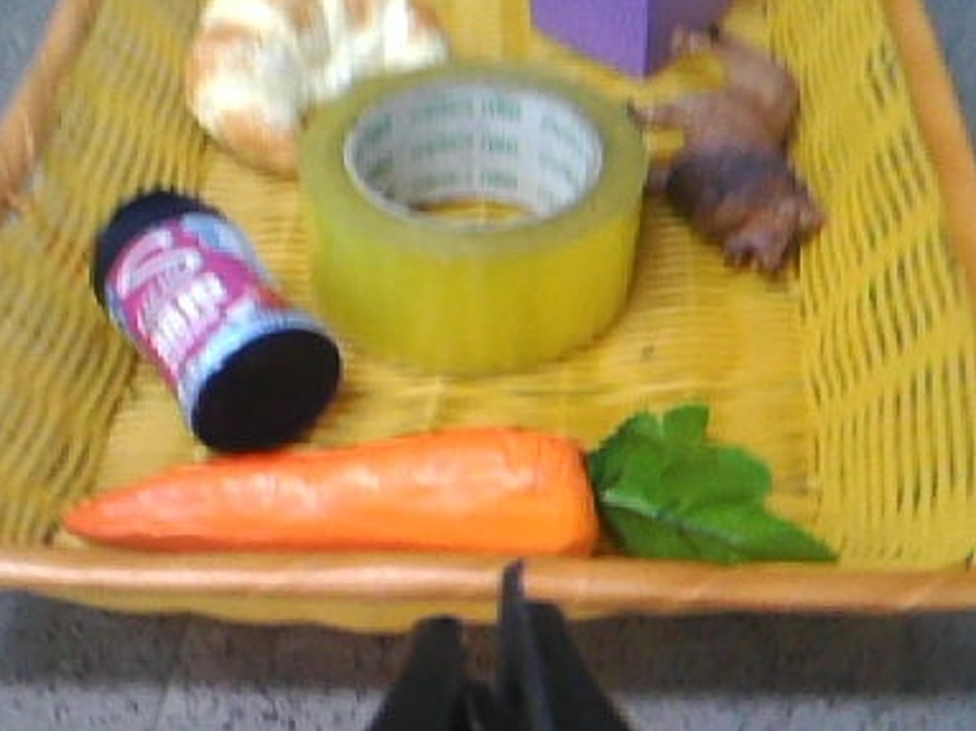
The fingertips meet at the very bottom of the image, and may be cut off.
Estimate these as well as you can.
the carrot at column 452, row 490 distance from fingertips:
7.7 inches
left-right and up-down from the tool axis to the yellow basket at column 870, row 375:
Right by 4.3 inches and down by 2.2 inches
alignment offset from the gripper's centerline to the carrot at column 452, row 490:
Left by 0.3 inches and down by 2.7 inches
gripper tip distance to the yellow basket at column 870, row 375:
10.4 inches
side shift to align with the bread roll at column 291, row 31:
Left by 2.8 inches
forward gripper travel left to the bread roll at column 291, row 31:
14.6 inches
